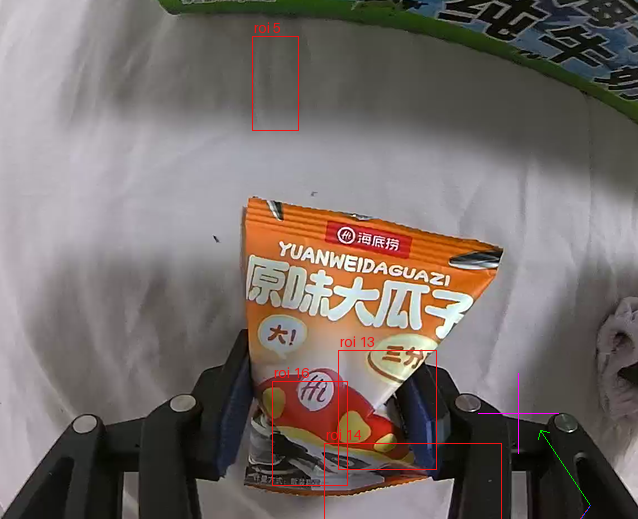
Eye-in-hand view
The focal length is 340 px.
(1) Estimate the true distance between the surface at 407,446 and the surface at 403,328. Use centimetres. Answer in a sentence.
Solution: I'd say 3.7 cm.
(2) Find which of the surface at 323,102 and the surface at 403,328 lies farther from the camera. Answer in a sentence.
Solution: The surface at 323,102 is the more distant one.
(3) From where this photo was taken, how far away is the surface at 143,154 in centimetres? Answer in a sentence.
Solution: It's about 13.5 cm away.
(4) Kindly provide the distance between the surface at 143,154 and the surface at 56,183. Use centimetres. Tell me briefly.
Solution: 5.8 cm or so.
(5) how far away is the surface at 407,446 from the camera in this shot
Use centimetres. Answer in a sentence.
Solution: Its depth is about 8.7 cm.
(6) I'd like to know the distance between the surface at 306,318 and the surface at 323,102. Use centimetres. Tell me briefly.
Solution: Approximately 9.5 cm.
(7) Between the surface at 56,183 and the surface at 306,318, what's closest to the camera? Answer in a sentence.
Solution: The surface at 306,318 is in front.
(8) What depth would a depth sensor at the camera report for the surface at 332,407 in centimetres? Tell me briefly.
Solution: 8.8 cm, roughly.
